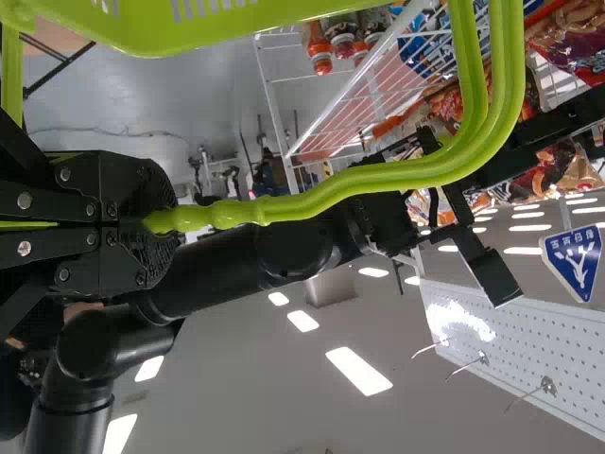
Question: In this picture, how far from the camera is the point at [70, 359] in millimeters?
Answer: 345 mm.

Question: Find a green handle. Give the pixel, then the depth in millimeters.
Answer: [378, 177], 142 mm

